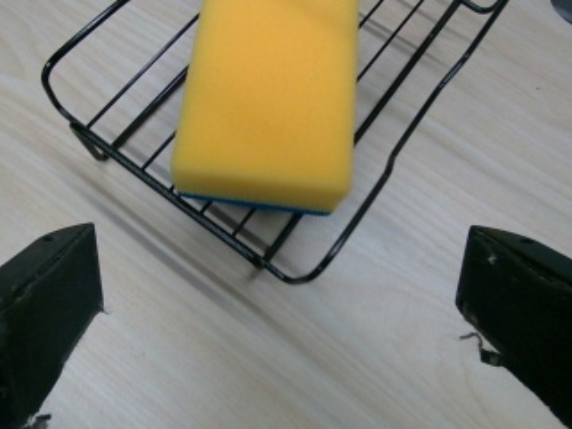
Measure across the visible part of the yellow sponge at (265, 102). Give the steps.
True size ≈ 7.0 cm
Edges: (184, 98), (352, 107)
Apparent size = √((352 − 184)² + (107 − 98)²) = 168 px
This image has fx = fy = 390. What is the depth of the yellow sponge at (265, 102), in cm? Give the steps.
Depth = focal length × true size / apparent size = 390 × 7.0 / 168 = 16.2 cm
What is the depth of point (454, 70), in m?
0.21
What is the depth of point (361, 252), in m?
0.21
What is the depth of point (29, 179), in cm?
21.2
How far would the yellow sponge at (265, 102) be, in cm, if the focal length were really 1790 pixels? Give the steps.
Depth = focal length × true size / apparent size = 1790 × 7.0 / 168 = 74.6 cm
